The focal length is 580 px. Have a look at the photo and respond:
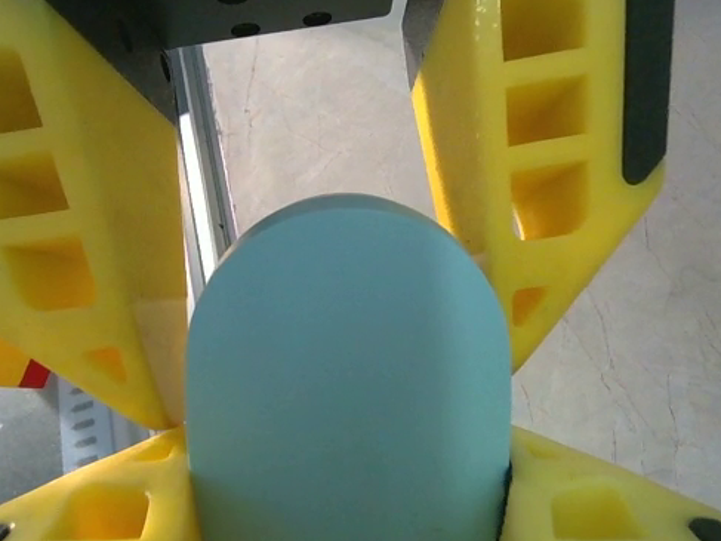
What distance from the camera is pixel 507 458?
0.238 ft

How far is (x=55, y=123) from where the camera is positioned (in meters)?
0.067

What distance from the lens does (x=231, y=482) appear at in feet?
0.236

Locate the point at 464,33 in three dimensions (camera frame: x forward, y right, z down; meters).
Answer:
(0.073, 0.013, -0.030)

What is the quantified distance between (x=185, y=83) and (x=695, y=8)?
0.306m

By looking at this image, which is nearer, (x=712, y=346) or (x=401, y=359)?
(x=401, y=359)

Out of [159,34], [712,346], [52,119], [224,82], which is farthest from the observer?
[224,82]

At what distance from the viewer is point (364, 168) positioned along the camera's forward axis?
0.330 metres

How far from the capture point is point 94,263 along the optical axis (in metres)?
0.074

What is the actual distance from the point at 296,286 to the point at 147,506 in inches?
1.24

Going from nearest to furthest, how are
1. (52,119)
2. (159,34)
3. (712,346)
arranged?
(52,119)
(159,34)
(712,346)

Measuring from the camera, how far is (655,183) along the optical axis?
0.077 meters

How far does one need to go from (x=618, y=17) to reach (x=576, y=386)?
227mm

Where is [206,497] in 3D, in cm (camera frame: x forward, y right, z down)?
(7.2, -1.9, 2.8)

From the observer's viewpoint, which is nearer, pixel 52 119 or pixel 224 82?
pixel 52 119

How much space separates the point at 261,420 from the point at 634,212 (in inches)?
2.18

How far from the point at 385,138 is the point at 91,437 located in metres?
0.258

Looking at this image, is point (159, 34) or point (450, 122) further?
point (159, 34)

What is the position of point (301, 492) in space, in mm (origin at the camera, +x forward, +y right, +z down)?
(71, -7, 27)

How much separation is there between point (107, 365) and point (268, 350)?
28 millimetres

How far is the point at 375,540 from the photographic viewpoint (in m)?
0.072

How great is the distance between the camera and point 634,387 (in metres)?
0.261

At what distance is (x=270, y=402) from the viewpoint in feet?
0.228
